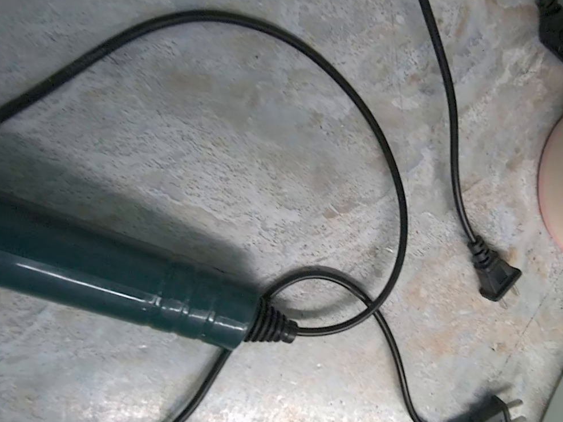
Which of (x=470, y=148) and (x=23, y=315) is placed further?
(x=470, y=148)

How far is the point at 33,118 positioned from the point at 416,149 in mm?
191

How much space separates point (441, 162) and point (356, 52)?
8.0 centimetres

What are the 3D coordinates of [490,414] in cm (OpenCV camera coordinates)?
(14.2, 13.1, 22.7)

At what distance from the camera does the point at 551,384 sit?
24.7 cm

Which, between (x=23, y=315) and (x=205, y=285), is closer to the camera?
(x=205, y=285)

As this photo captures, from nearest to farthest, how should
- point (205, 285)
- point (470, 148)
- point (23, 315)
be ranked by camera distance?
point (205, 285) < point (23, 315) < point (470, 148)

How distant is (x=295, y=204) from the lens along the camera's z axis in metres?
0.22

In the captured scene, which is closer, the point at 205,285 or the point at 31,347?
the point at 205,285

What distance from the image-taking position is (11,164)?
0.685 feet

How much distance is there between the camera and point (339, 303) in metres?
0.23

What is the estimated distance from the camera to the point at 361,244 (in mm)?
227

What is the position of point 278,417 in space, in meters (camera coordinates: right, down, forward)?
(-0.001, 0.114, 0.224)

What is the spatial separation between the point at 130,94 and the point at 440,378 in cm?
23.6

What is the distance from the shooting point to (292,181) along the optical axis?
222mm

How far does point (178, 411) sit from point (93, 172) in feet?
0.40

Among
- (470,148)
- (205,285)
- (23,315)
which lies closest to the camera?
(205,285)

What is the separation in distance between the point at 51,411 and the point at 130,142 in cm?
12.8

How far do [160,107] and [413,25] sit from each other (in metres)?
0.15

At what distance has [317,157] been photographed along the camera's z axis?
8.78 inches

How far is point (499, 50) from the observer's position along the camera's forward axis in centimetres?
23.4

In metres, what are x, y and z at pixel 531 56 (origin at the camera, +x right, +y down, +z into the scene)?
(0.169, -0.099, 0.237)

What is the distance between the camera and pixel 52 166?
21.0 centimetres
